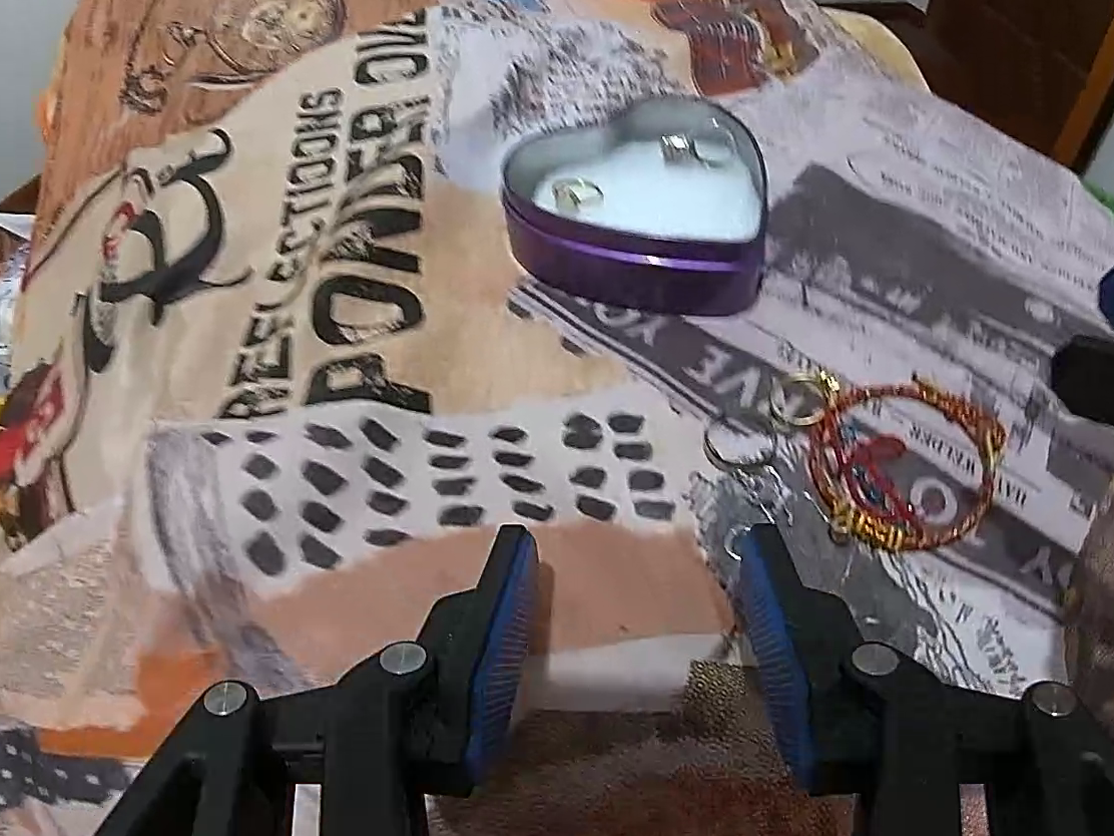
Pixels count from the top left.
the purple heart tin at <626, 268> depth value	8 inches.
the purple heart tin at <626, 268> width estimate	4 inches.
